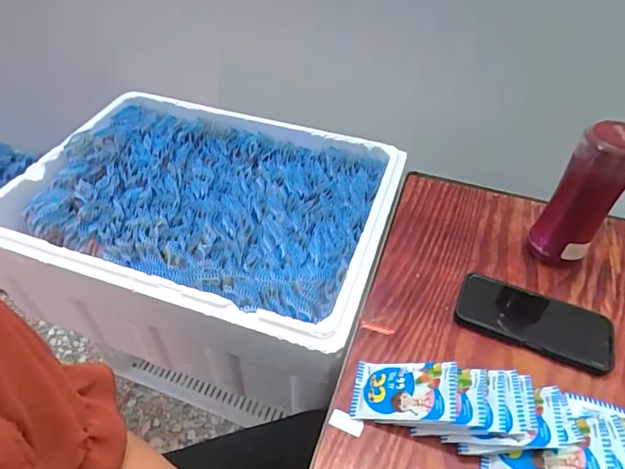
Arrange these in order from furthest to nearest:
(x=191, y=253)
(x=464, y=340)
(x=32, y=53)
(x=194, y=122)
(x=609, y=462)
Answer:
(x=32, y=53)
(x=194, y=122)
(x=191, y=253)
(x=464, y=340)
(x=609, y=462)

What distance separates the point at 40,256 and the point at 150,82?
422 mm

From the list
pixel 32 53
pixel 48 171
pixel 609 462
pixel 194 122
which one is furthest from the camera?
pixel 32 53

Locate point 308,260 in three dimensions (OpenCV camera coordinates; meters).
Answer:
(-0.007, 0.038, 0.629)

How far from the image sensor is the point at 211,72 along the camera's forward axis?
0.664 metres

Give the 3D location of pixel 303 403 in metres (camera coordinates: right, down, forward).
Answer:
(-0.014, 0.233, 0.602)

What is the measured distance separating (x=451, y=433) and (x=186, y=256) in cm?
39.3

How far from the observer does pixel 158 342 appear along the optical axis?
2.067 feet

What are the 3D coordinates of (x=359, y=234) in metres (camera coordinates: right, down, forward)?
(0.066, 0.001, 0.624)

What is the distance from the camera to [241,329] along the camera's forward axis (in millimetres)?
513

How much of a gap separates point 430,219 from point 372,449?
354mm

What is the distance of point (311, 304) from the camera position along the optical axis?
53.3 cm

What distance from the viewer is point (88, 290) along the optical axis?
585mm

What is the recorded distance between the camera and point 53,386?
0.823ft

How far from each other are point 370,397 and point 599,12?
1.705ft

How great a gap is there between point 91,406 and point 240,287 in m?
0.292

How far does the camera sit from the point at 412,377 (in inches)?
17.62

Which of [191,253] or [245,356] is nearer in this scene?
[245,356]

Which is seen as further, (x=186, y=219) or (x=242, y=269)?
(x=186, y=219)

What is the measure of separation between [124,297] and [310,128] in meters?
0.425

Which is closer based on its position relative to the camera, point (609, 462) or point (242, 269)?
point (609, 462)

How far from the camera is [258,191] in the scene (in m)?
0.713

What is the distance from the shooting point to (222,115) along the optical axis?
0.810 m
